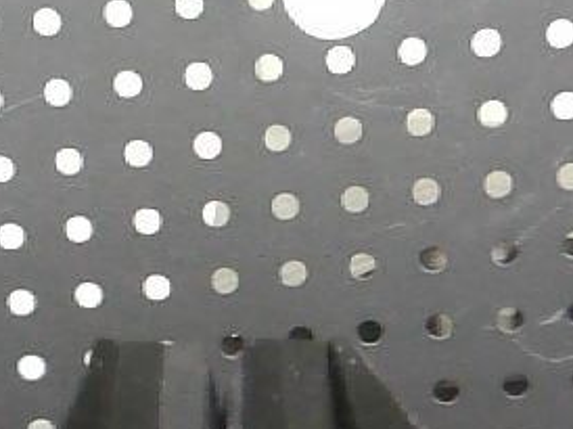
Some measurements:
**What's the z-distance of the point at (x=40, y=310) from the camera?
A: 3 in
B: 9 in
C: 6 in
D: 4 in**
B

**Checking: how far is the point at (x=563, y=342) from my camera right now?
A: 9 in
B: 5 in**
A

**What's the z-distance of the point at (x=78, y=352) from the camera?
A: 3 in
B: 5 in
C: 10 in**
C

